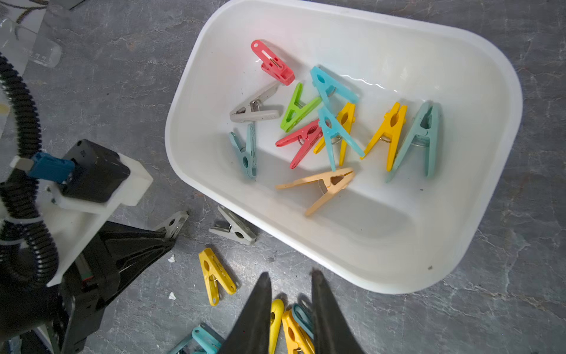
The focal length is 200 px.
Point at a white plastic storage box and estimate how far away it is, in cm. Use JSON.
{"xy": [383, 273], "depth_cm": 13.7}
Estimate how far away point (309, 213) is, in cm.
19.5
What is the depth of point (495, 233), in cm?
15.9
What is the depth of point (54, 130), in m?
0.35
